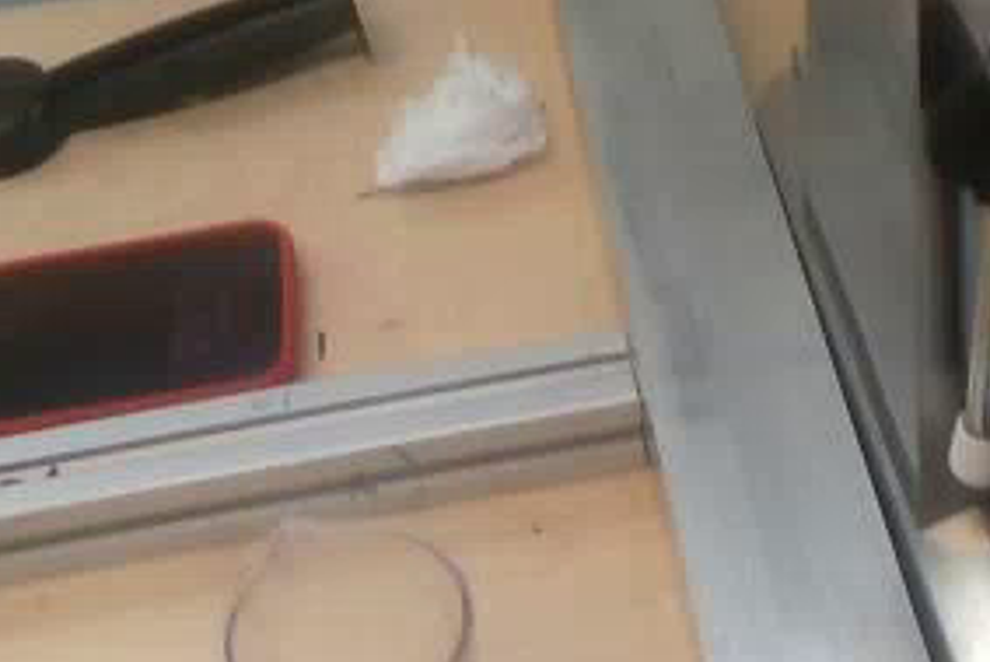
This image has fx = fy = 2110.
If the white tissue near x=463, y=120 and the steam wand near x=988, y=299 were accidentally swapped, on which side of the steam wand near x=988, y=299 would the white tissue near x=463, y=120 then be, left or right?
right
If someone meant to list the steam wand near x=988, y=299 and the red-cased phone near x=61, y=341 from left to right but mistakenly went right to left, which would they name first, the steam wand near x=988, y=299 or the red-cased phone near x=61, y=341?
the steam wand
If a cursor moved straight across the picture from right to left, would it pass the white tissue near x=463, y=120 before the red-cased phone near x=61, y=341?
yes
